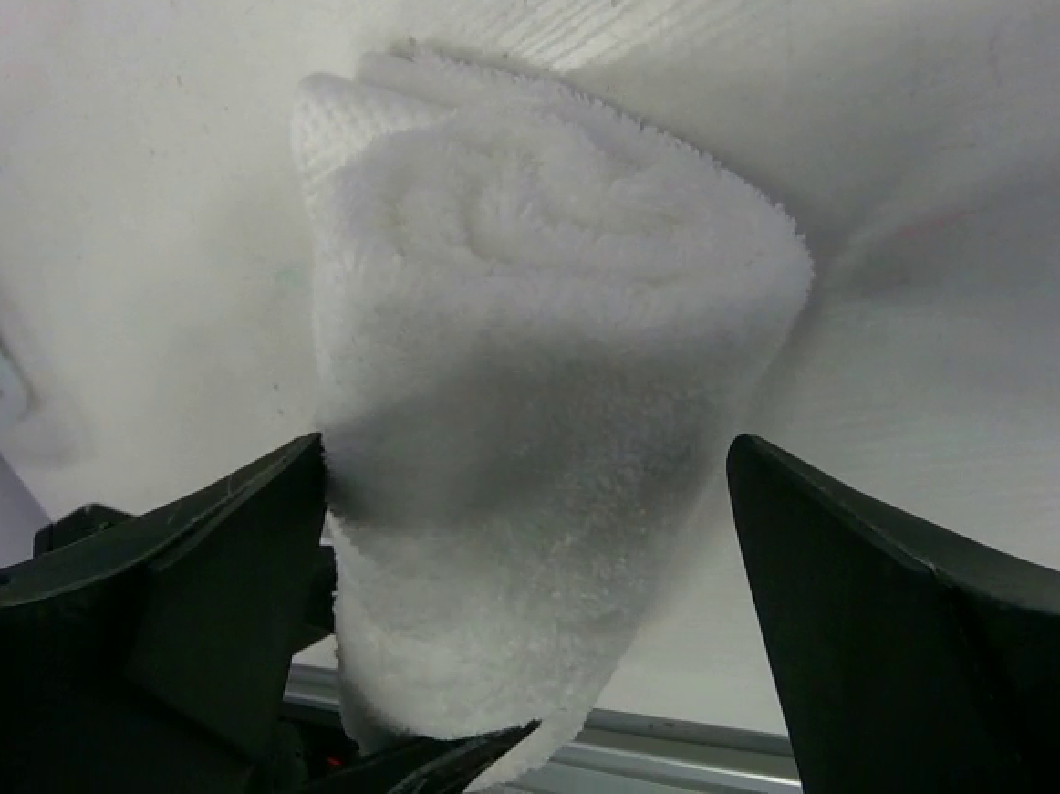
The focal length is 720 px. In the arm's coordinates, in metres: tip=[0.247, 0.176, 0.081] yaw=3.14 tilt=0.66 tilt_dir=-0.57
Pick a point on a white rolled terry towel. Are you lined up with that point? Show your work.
White rolled terry towel: pixel (539, 431)
Where the gripper would land if it went straight down: (528, 453)
Gap right in the image ≈ 0.007 m
Gap up in the image ≈ 0.012 m
Image right, in the arm's axes = (cos(yaw), sin(yaw)) = (cos(3.14), sin(3.14)) = (-1.000, 0.002)
Image up, in the arm's axes = (-sin(yaw), cos(yaw)) = (-0.002, -1.000)
Move = gap right × image right + gap up × image up = 0.007 × (-1.000, 0.002) + 0.012 × (-0.002, -1.000) = (-0.007, -0.012) m
Target = tip + move = (0.247, 0.176) + (-0.007, -0.012) = (0.240, 0.164) m
Length of the move = √((-0.007)² + (-0.012)²) = 0.014 m
Lined up (within 0.02 m)? 0.014 < 0.02, so yes
